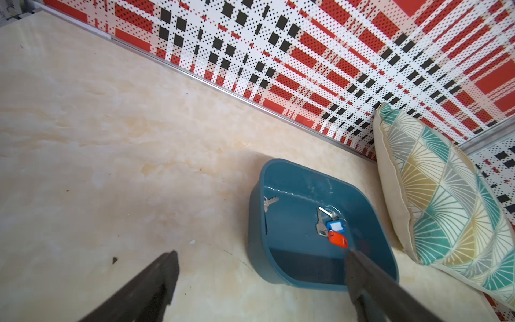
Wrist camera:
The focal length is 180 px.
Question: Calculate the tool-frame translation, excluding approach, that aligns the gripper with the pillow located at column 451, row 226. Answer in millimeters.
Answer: right by 348 mm, down by 162 mm

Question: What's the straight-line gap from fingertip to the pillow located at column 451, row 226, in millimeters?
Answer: ~422 mm

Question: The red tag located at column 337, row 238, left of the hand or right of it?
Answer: right

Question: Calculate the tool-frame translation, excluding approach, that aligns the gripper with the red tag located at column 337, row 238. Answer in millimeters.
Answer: right by 145 mm, down by 191 mm

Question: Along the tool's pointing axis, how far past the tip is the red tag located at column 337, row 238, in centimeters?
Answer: ~17.7 cm

